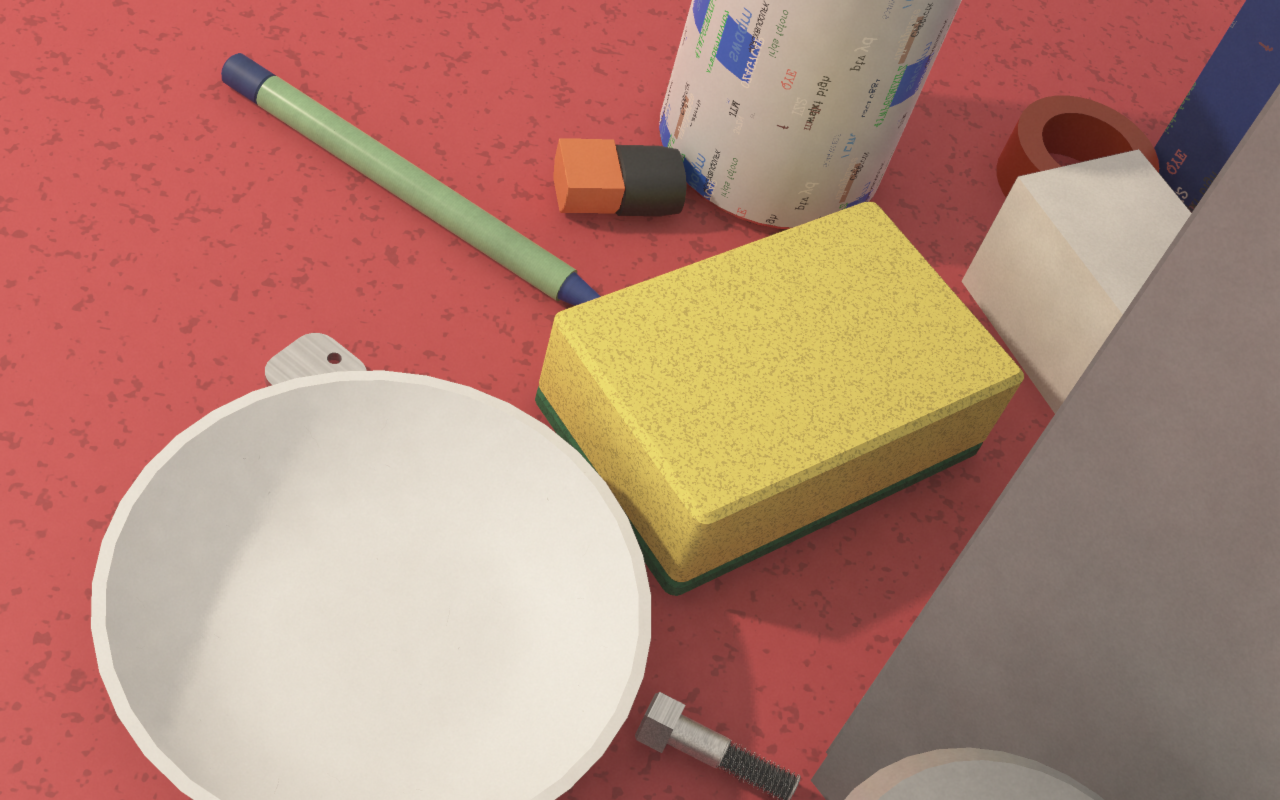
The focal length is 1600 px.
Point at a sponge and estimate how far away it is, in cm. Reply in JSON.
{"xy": [772, 390], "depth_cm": 40.9}
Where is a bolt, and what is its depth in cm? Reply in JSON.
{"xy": [710, 747], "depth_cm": 37.7}
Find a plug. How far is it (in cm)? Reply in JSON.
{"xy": [618, 178], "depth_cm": 47.5}
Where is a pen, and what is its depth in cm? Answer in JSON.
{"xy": [407, 181], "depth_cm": 46.7}
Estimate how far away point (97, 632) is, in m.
0.345
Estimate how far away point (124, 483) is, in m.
0.399
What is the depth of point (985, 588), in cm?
30.4
